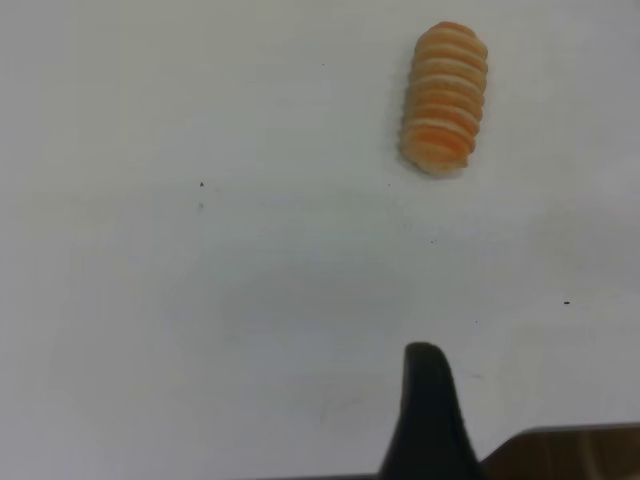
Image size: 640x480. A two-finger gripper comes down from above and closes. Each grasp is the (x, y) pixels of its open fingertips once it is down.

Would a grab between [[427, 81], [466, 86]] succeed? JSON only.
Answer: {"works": false, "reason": "too_narrow"}

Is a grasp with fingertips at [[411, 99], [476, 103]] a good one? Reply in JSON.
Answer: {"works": false, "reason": "slips"}

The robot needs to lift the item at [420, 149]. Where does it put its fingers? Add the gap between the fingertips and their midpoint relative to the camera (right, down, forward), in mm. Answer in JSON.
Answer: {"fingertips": [[395, 95], [493, 107]], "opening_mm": 84, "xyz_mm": [101, -126, 530]}

